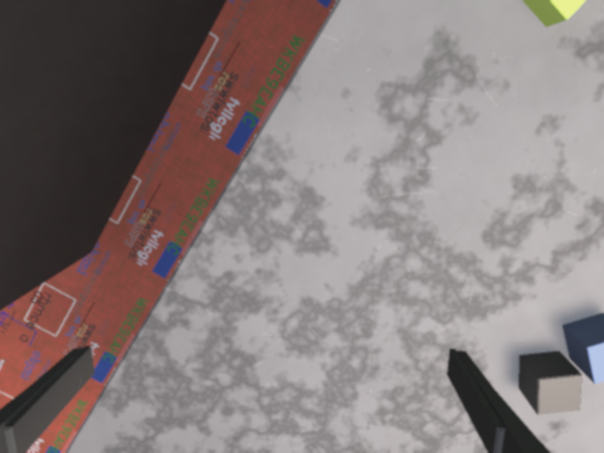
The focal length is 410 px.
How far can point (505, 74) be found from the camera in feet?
0.797

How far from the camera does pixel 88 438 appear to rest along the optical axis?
0.329 meters

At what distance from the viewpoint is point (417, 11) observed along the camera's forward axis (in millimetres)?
236

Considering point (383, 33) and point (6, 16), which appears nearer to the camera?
point (383, 33)

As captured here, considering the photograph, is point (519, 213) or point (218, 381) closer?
point (519, 213)

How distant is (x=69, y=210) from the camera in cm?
75.8

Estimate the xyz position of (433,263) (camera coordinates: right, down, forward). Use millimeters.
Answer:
(90, 25, 278)

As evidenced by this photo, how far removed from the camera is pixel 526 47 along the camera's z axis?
0.782 feet

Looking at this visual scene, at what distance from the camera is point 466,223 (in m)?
0.269

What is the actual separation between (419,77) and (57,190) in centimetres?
61.9

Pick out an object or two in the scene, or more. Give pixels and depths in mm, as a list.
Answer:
- cube (549, 383): 267 mm

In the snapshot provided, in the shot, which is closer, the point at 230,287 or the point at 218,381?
the point at 230,287

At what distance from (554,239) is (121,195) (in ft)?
3.018

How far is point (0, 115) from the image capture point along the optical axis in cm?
44.8

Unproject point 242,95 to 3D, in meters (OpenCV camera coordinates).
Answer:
(-0.129, -0.285, 0.906)

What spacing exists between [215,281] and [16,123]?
358 millimetres

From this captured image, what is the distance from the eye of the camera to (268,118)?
0.257 meters

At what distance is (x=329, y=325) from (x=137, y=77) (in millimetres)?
581
